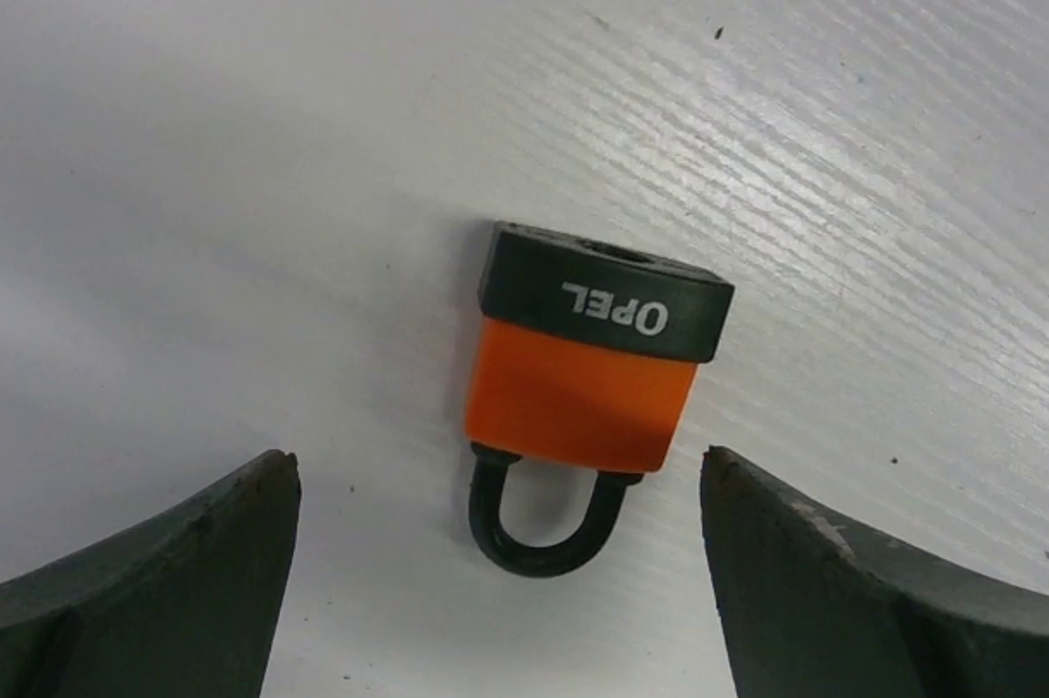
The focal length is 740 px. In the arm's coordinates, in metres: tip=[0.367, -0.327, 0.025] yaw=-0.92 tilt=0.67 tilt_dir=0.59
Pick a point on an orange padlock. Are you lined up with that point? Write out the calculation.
Orange padlock: at (589, 385)
Where the gripper would land, going straight down: (498, 461)
Offset right in the picture ≈ 0.018 m
Offset up in the picture ≈ 0.018 m
Picture right, in the arm's axes = (cos(yaw), sin(yaw)) = (cos(-0.92), sin(-0.92)) = (0.606, -0.796)
Picture up, in the arm's axes = (-sin(yaw), cos(yaw)) = (0.796, 0.606)
Move = offset right * picture right + offset up * picture up = 0.018 * (0.606, -0.796) + 0.018 * (0.796, 0.606) = (0.025, -0.003) m
Target = tip + move = (0.367, -0.327) + (0.025, -0.003) = (0.392, -0.330) m
Length of the move = sqrt(0.025^2 + (-0.003)^2) = 0.025 m
Lined up (within 0.02 m)? 0.025 >= 0.02, so no
